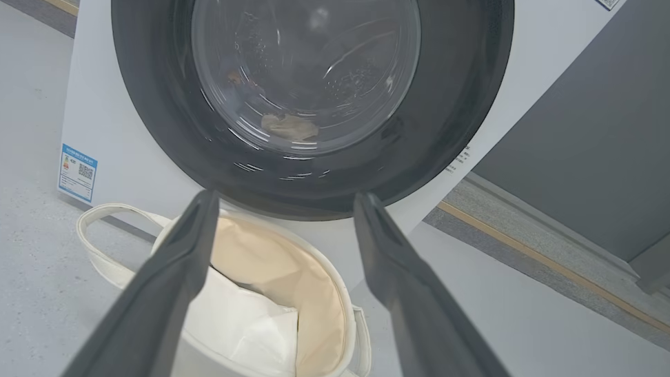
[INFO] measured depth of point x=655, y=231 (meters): 1.827
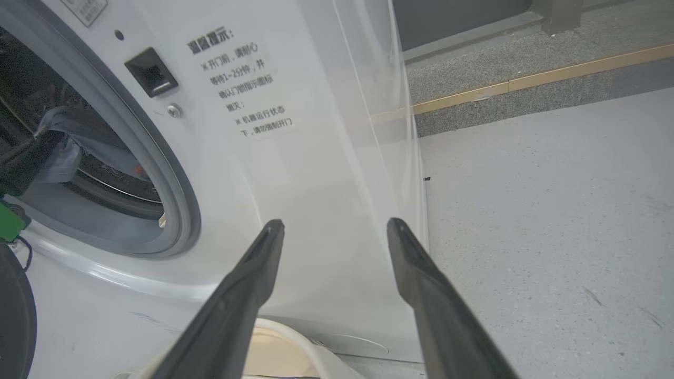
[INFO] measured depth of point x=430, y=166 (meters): 0.761
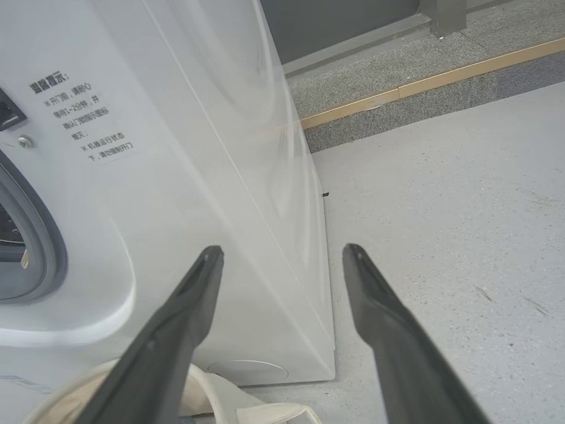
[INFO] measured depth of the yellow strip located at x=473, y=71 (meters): 0.795
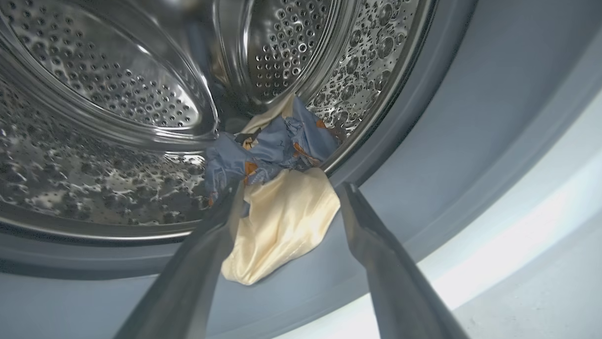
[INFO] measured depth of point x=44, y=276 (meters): 0.141
